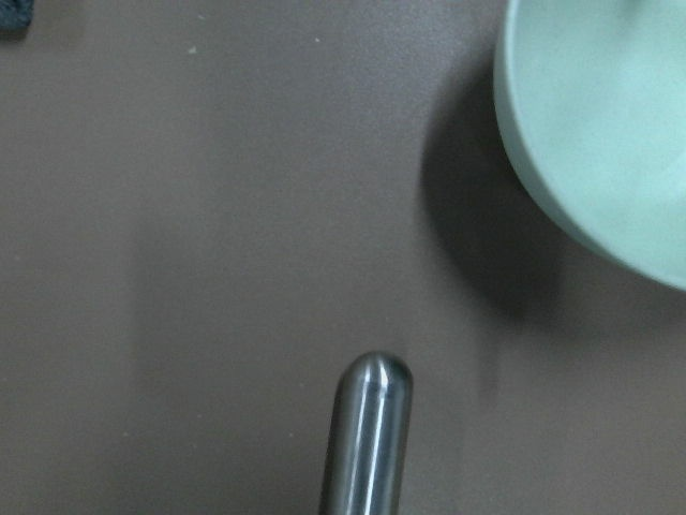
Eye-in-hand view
[request] How far from the camera would you say the surface at x=212, y=74 is (m)? Tell me briefly.
[reply] About 0.186 metres.
[request] How far from the camera would you say the surface at x=340, y=335 is (m)? Tell me briefly.
[reply] About 0.188 metres.
[request] How far from the camera would you say the surface at x=382, y=199 is (m)? Tell me briefly.
[reply] About 0.188 metres.
[request] How far from the camera would you say the surface at x=200, y=271 is (m)? Tell me briefly.
[reply] About 0.186 metres.
